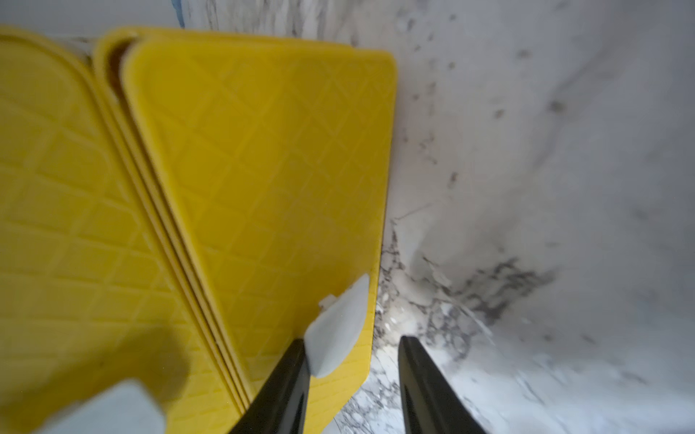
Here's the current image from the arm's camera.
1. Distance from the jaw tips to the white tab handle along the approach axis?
0.7 centimetres.
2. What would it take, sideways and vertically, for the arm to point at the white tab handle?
Left by 0.5 centimetres / up by 0.3 centimetres.
